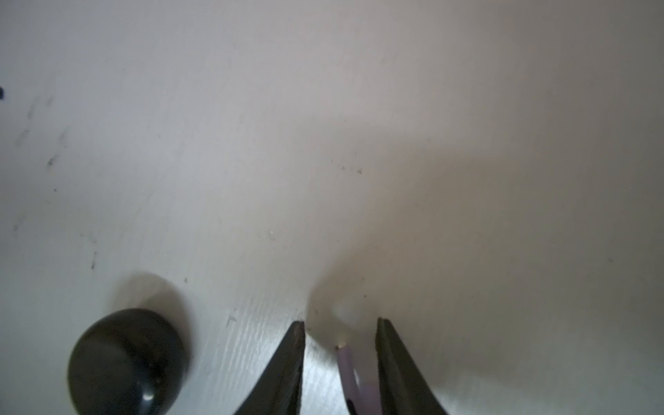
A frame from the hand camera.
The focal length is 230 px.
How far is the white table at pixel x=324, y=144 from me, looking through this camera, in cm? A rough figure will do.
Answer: roughly 10 cm
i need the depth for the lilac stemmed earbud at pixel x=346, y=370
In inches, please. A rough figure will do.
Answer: roughly 4 in
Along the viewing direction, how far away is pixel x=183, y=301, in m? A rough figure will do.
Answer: roughly 0.11 m
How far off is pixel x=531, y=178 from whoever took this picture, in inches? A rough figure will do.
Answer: roughly 4 in
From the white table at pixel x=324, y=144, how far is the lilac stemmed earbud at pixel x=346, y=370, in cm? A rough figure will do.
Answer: roughly 9 cm
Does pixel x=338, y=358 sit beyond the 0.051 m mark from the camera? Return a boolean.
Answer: true
